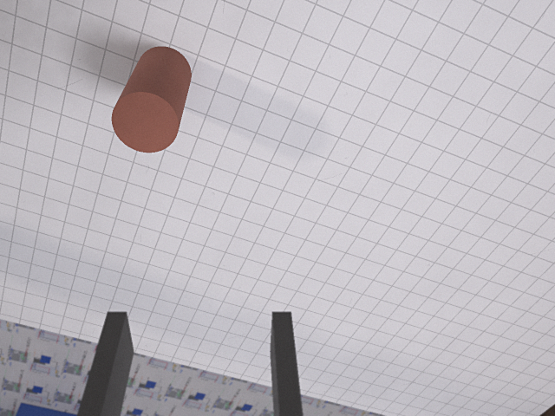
Let me check the distance from the cylinder seen at (153, 100) to the spot at (509, 406).
16.6 in
Compute the norm of the vector from the spot at (82, 372) to the spot at (182, 46).
57.5 in
I want to know how far the cylinder seen at (153, 100) is from the camera.
8.2 in
Compared with the spot at (509, 406), is the spot at (233, 18) farther from the camera?
no
Estimate depth: the spot at (82, 372).
58.2 in
Next, the distance between the spot at (59, 346) and the spot at (479, 313).
52.2 in
Distance of the spot at (479, 313) from the lens?
15.1 in
Which is closer: the spot at (324, 286), the spot at (59, 346)?
the spot at (324, 286)
